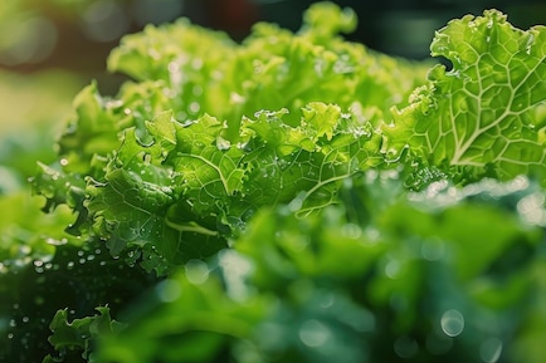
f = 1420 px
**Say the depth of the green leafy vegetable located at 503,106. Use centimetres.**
about 63.5 cm

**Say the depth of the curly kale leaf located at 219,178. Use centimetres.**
about 62.2 cm

